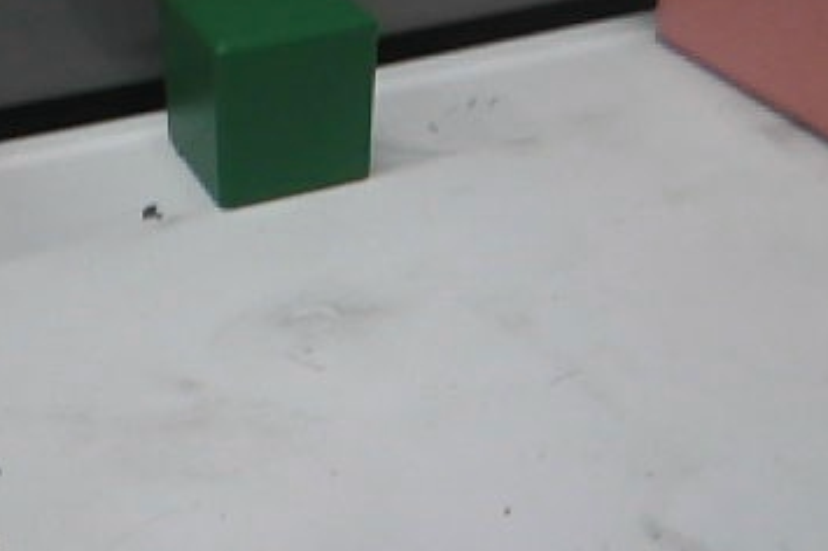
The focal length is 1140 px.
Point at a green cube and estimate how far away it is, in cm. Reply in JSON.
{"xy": [271, 52], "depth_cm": 30.7}
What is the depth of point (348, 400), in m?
0.27
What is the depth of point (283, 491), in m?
0.24
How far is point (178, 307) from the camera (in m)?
0.29
